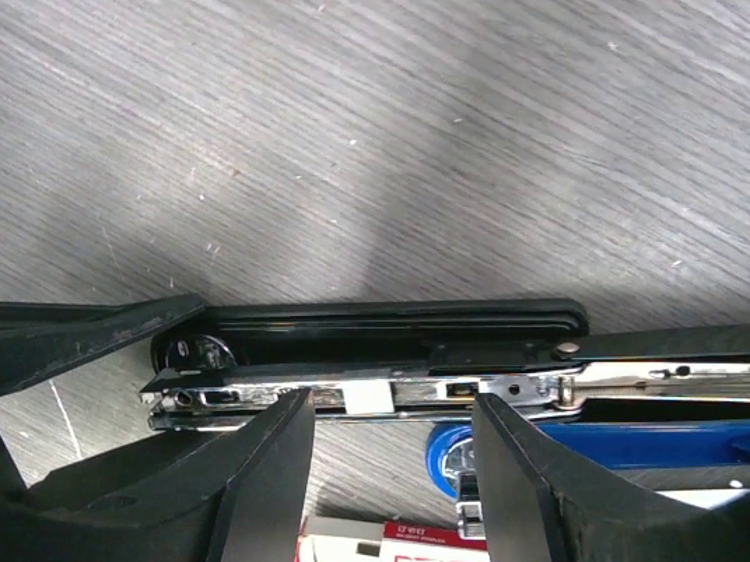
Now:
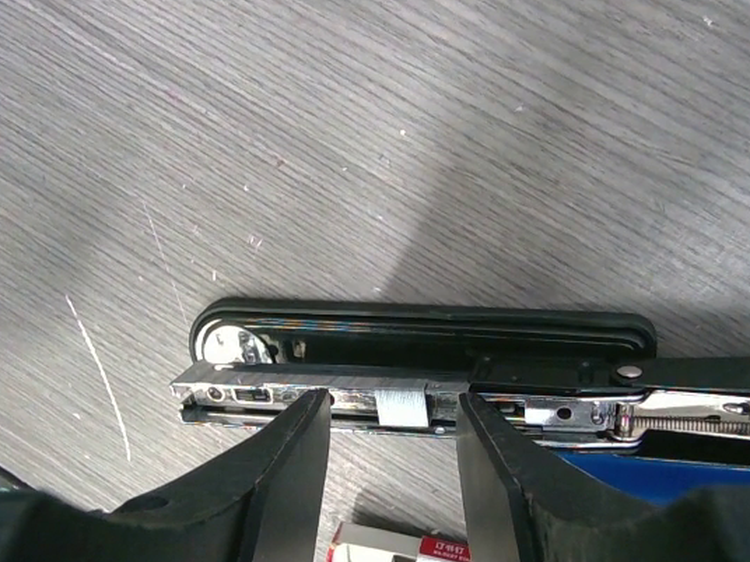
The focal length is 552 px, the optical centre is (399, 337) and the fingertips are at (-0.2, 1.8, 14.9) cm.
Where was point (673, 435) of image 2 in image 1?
[608, 401]
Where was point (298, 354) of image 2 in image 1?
[263, 355]
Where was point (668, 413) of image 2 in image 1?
[602, 382]
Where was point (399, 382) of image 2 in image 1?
[363, 374]
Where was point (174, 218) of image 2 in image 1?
[129, 228]
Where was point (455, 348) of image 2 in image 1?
[411, 340]
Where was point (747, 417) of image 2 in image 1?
[668, 380]
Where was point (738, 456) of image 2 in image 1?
[661, 414]
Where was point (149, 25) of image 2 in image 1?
[100, 42]
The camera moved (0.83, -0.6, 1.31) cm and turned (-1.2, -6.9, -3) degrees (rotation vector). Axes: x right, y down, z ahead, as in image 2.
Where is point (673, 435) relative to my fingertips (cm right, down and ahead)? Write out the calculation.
Match in image 1: (608, 401)
Lens distortion: small
Without the rotation = (608, 401) rotated by (1.2, 6.9, 3) degrees = (684, 406)
Shift in y = 406 - 435 = -29 px
Pixels from centre = 406 - 337 = 69 px
Depth = (focal length · move down - pixels from centre · move ahead) / shift = (552 · (-0.6) - 69 · 1.31) / (-29) = (-331.2 - 90.39) / (-29) = -421.59 / (-29) = 14.5 cm
Right of the camera = (x - centre x) · depth / focal length = (673 - 399) · 14.5 / 552 = 7.2 cm
Down from the camera = (y - centre y) · depth / focal length = (435 - 337) · 14.5 / 552 = 2.6 cm
Offset = (right, down, depth) - fingertips = (7.2, 2.6, 14.5) - (-0.2, 1.8, 14.9) = (7.4, 0.8, -0.4) cm
Between the fingers? no
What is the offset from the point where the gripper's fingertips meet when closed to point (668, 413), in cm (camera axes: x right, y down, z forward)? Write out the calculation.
Match in image 1: (602, 382)
Lens distortion: small
Without the rotation = (602, 382) rotated by (1.2, 6.9, 3) degrees = (678, 385)
Shift in y = 385 - 413 = -28 px
Pixels from centre = 385 - 337 = 48 px
Depth = (focal length · move down - pixels from centre · move ahead) / shift = (552 · (-0.6) - 48 · 1.31) / (-28) = (-331.2 - 62.88) / (-28) = -394.08 / (-28) = 14.1 cm
Right of the camera = (x - centre x) · depth / focal length = (668 - 399) · 14.1 / 552 = 6.9 cm
Down from the camera = (y - centre y) · depth / focal length = (413 - 337) · 14.1 / 552 = 1.9 cm
Offset = (right, down, depth) - fingertips = (6.9, 1.9, 14.1) - (-0.2, 1.8, 14.9) = (7.1, 0.1, -0.8) cm
Between the fingers? no
